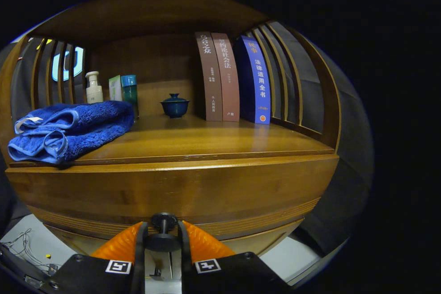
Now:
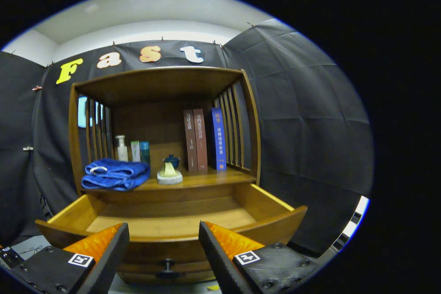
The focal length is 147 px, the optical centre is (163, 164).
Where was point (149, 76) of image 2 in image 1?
out of view
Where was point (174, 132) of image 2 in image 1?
[180, 67]
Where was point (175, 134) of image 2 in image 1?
[182, 69]
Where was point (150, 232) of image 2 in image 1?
hidden
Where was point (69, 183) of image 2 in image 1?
hidden
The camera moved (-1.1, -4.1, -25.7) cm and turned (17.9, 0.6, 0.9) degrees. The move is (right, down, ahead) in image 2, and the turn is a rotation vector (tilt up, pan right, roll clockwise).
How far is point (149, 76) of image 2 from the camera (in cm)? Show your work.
Same point in image 1: out of view, so can't triangulate
Depth ≈ 37.5 cm
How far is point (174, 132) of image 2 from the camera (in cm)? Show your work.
Same point in image 1: (180, 67)
Lens distortion: too large to triangulate
Depth ≈ 70.0 cm
